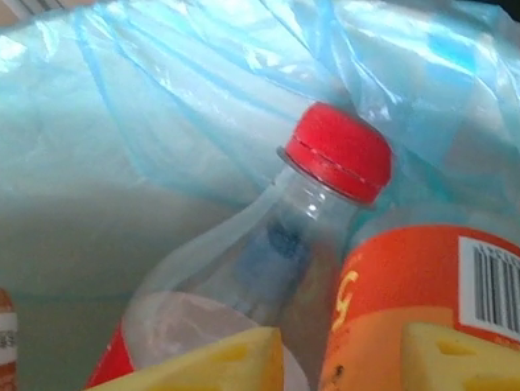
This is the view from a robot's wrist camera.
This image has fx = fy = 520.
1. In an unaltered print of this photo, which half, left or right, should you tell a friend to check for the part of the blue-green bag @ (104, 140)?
left
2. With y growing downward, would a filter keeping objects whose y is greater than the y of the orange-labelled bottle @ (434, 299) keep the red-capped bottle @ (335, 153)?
no
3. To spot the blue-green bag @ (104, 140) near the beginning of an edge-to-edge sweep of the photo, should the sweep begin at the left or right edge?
left
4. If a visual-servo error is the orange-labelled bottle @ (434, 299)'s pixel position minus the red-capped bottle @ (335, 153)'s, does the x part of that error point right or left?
right
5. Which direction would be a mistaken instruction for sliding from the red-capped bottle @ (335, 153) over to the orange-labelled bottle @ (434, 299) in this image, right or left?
left
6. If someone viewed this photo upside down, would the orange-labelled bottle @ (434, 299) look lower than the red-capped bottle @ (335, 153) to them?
no
